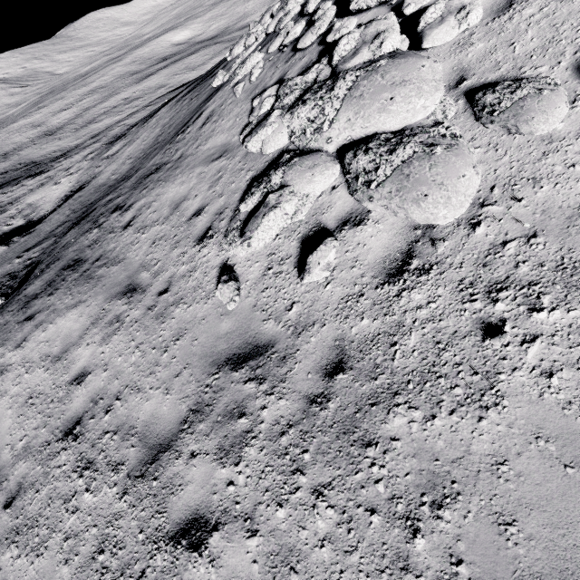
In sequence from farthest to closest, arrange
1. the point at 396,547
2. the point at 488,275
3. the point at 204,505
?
the point at 204,505, the point at 488,275, the point at 396,547

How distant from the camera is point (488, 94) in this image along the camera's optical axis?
3.56m

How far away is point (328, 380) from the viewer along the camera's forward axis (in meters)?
3.26

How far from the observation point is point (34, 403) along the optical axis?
592cm

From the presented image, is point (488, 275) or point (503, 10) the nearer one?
point (488, 275)

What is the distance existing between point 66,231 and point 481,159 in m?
15.2

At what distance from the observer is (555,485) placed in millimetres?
2043

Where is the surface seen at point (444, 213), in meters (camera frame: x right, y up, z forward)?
(1.70, 0.84, 3.19)

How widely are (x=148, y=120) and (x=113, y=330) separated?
18.8 m

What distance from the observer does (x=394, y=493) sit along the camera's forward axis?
2457mm

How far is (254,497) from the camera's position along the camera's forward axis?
9.84ft

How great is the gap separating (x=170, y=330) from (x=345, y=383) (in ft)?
11.1

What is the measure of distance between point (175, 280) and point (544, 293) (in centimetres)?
571

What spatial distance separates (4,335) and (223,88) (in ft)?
33.9

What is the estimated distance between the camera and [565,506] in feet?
6.48

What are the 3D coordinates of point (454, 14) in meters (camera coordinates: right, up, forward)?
(2.44, 4.09, 4.30)

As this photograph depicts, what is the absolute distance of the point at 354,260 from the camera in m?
3.81

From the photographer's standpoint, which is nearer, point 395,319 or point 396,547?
point 396,547

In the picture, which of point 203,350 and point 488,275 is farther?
point 203,350

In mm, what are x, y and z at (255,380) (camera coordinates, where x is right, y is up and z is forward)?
(-451, -1165, 3748)

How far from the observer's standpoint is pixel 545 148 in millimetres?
3088

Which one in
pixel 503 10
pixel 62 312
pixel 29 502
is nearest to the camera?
pixel 503 10

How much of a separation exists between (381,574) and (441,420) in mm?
1268
